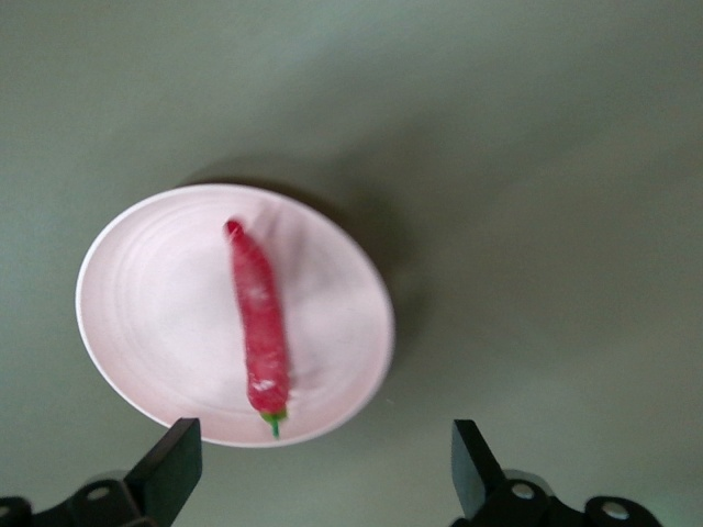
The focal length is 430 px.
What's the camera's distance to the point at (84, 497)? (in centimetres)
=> 10.2 centimetres.
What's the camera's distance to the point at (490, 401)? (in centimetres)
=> 32.7 centimetres.
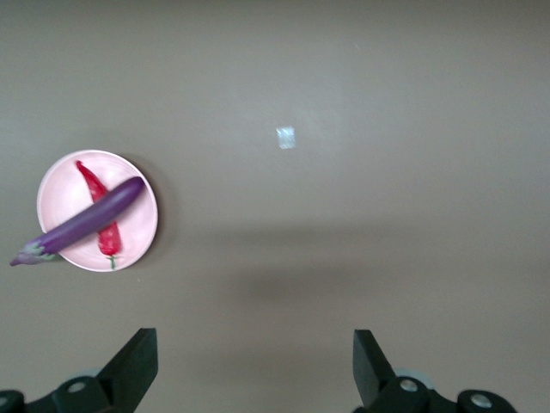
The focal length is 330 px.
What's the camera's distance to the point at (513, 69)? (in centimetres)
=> 49.2 centimetres.
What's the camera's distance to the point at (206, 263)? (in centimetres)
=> 56.5 centimetres.
